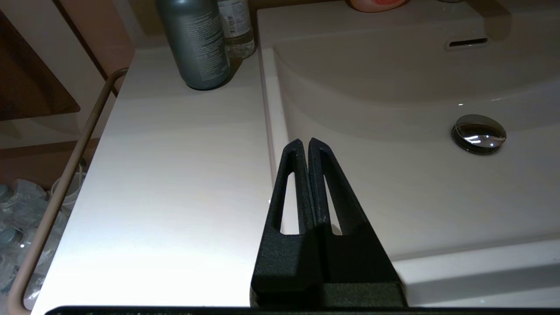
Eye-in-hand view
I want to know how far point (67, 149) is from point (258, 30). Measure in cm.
It comes to 58.9cm.

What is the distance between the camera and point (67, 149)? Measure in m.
It's roughly 0.706m from the lens.

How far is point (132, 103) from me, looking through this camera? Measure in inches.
Point (132, 103) sits about 16.6in away.

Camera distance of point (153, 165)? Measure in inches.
About 13.7in.

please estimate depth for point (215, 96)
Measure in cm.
It's 42.4cm away.

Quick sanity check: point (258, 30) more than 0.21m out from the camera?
Yes.

